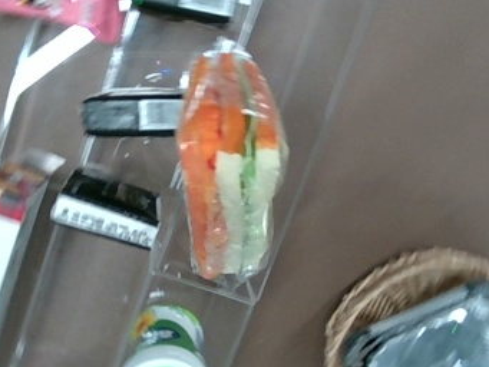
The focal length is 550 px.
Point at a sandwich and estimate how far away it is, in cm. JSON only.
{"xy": [230, 162], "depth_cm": 27.5}
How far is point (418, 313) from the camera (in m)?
0.494
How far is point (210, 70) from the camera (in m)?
0.333
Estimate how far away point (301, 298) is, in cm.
55.9
